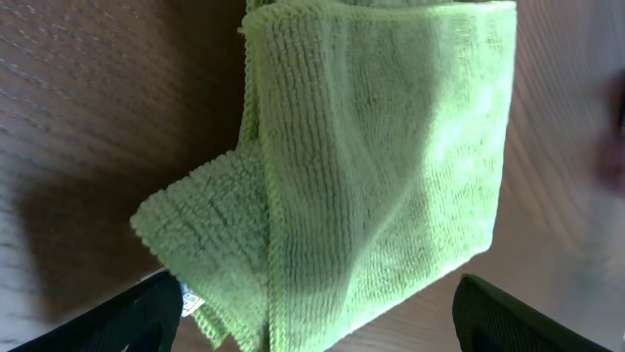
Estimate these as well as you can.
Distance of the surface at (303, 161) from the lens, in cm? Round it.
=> Maybe 10 cm.
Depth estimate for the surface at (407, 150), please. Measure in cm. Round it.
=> The surface at (407, 150) sits about 13 cm away.
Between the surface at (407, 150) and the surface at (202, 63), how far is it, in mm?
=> Roughly 82 mm in a straight line.
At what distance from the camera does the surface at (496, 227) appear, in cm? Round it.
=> Approximately 25 cm.
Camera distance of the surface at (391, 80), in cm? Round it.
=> Maybe 12 cm.
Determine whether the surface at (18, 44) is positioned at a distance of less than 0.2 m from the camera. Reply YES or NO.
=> YES
